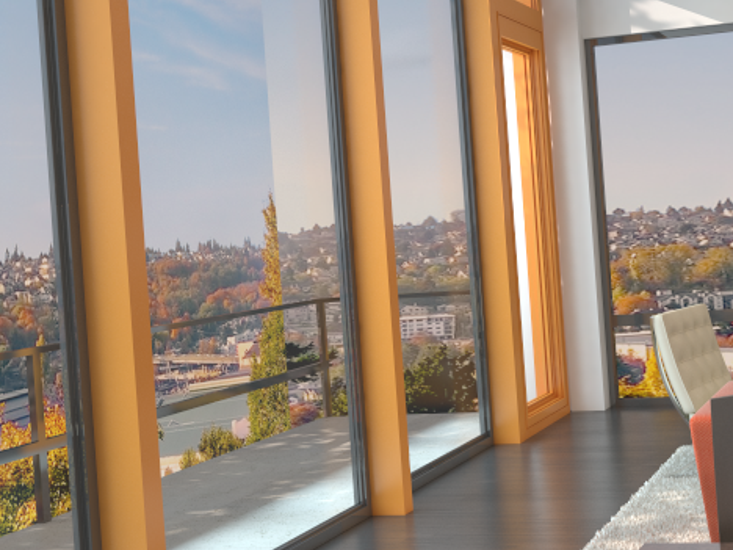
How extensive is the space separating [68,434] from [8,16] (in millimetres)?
1305

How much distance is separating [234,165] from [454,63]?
2969mm

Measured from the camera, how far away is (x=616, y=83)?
375 inches

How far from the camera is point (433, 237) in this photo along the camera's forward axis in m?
7.71

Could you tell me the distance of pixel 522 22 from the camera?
8942 millimetres

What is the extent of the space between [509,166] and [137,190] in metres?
4.30

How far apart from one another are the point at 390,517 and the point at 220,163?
1999 mm

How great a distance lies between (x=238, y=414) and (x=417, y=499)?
5.53ft

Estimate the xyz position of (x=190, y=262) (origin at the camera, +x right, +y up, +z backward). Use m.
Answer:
(-0.65, 0.05, -5.23)

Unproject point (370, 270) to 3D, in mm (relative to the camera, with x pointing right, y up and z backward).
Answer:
(21, 23, -6559)

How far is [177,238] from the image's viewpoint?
5156mm

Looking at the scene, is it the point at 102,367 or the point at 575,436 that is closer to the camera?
the point at 102,367

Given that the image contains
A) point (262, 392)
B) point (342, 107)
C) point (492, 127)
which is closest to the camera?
point (262, 392)

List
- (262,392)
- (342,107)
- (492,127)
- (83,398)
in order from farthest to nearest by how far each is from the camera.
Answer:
(492,127) > (342,107) > (262,392) > (83,398)

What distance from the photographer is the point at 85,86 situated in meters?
4.50

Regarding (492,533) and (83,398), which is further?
(492,533)

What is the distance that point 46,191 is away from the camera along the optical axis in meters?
4.43

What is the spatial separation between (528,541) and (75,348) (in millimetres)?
2230

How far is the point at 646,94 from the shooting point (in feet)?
31.0

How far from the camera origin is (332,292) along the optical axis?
6.41m

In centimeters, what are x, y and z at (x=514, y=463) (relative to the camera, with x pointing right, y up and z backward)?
(82, -104, -770)

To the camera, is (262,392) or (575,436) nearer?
(262,392)

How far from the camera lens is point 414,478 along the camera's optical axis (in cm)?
718
